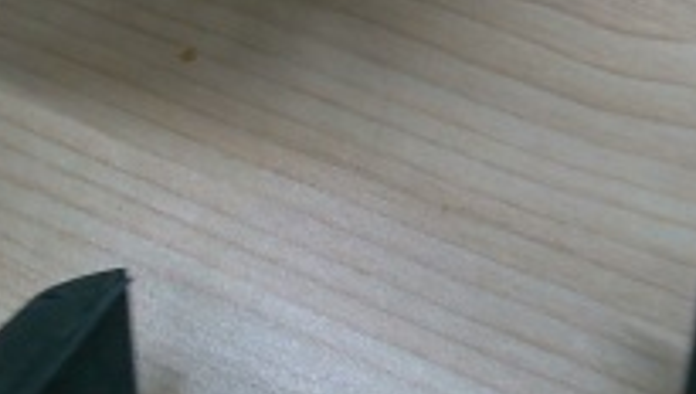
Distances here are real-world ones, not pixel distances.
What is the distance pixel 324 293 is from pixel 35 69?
71mm

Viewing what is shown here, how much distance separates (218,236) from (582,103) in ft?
0.23

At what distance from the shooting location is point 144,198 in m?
0.13

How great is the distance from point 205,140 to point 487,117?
0.05 meters

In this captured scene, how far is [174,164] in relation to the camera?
13.1 centimetres

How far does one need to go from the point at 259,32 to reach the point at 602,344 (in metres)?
0.09

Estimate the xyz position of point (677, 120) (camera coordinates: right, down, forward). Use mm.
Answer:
(59, -14, 135)

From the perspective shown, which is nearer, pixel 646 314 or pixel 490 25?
pixel 646 314

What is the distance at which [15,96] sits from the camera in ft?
0.45

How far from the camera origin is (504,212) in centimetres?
12.6

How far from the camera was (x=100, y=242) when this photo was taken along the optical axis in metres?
0.12

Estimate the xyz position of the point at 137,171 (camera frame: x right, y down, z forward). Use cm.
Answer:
(-3.7, -0.4, 13.0)

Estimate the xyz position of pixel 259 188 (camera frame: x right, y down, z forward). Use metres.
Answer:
(-0.015, -0.001, 0.128)

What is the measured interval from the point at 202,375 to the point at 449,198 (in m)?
0.05

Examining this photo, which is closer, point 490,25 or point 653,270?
point 653,270

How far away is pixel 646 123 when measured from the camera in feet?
0.44

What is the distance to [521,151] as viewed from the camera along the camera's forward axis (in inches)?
5.19

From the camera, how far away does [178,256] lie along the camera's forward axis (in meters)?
0.12

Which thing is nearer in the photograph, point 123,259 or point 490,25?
point 123,259

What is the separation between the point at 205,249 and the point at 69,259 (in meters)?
0.02

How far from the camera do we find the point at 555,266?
0.12 metres
